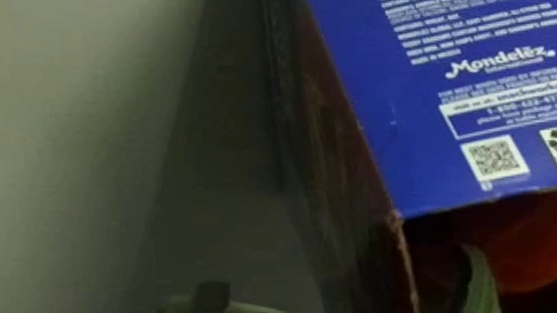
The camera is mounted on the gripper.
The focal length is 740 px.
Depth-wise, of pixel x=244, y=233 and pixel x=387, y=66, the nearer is pixel x=387, y=66.
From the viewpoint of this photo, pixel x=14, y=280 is 0.514 metres away.
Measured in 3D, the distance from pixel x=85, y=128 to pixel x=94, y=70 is 0.042 metres.
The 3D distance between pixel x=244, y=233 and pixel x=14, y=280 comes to 0.163 metres.
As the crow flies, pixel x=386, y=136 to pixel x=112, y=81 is 0.250 metres.
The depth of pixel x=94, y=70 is 0.405 metres.
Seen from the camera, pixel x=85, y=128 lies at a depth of 0.431 metres.
